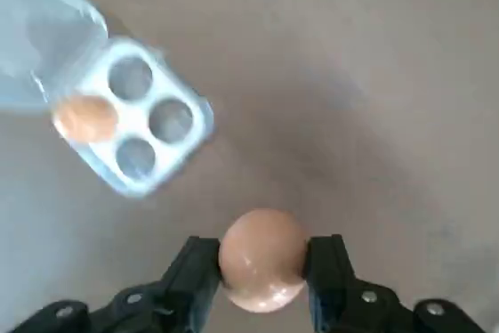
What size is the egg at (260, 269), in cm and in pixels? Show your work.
Physical span ~ 3.9 cm
Edge pixels: (258, 312), (265, 209)
Apparent span = sqrt((265 - 258)**2 + (312 - 209)**2) = 103 px
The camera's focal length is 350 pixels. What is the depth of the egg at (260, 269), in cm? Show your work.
Depth = focal length * physical span / apparent span = 350 * 3.9 / 103 = 13.3 cm
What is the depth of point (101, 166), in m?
0.294
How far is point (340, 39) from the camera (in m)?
0.280
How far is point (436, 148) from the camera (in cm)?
28.7
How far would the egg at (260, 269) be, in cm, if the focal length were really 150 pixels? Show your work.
Depth = focal length * physical span / apparent span = 150 * 3.9 / 103 = 5.7 cm
